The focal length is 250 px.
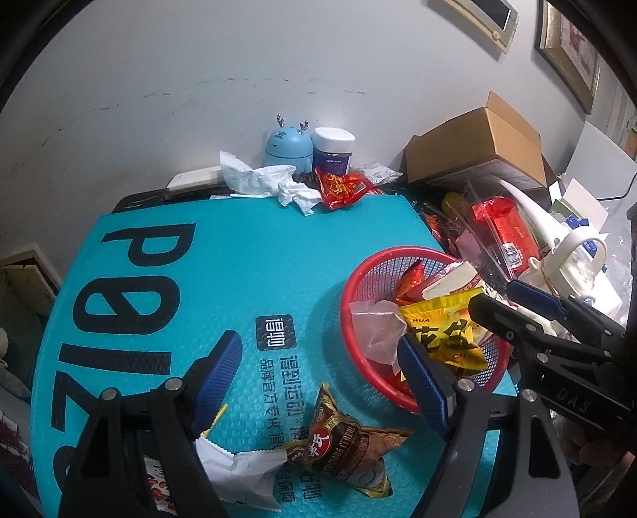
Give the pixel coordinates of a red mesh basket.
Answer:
(352,287)

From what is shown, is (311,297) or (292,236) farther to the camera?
(292,236)

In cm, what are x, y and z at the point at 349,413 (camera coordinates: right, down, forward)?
(2.9, 12.7, 19.0)

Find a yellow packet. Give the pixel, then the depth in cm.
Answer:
(442, 335), 15.8 cm

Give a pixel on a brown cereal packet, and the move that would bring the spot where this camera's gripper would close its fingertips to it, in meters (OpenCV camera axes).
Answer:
(342, 442), offset (0.017, 0.079, 0.002)

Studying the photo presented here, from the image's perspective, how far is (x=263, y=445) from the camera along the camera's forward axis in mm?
161

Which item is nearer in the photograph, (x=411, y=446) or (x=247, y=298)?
(x=411, y=446)

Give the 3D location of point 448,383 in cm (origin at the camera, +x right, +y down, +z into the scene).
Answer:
(4.7, 4.0, 7.2)

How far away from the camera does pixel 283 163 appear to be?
36.7 cm

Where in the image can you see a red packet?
(342, 187)

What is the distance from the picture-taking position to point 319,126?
0.397 m

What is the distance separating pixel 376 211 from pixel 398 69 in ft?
0.947

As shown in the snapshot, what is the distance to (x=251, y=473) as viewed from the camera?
12.2cm

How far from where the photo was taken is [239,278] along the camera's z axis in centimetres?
27.1

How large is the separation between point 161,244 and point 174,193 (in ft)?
0.411

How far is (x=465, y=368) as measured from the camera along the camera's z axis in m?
0.147

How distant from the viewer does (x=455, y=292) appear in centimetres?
18.8

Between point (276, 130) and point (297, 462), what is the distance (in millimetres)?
435

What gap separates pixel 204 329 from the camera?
0.735 feet

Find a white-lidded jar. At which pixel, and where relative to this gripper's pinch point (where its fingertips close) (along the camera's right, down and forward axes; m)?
(333,149), offset (0.028, -0.239, 0.248)

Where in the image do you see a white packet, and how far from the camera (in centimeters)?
(243,474), 12.0 centimeters

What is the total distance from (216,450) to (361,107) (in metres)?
0.527
